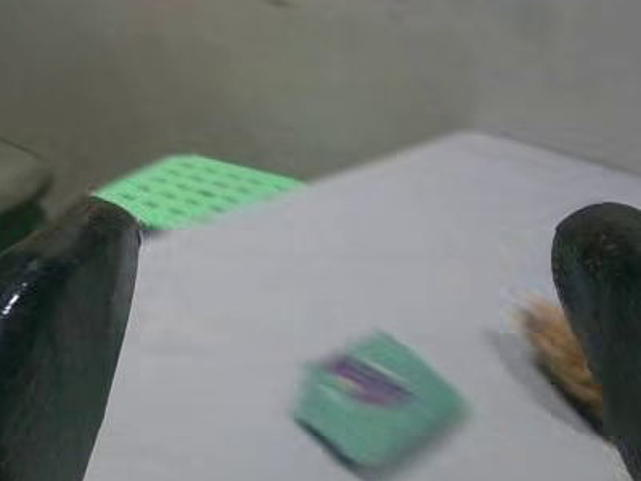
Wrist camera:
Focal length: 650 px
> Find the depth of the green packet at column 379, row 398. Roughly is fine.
0.33 m
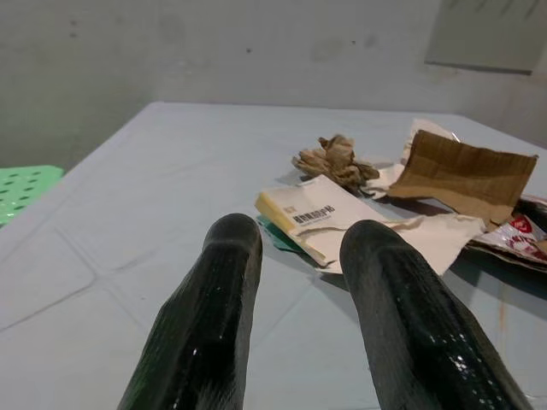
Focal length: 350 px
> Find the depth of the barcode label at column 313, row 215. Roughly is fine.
0.29 m
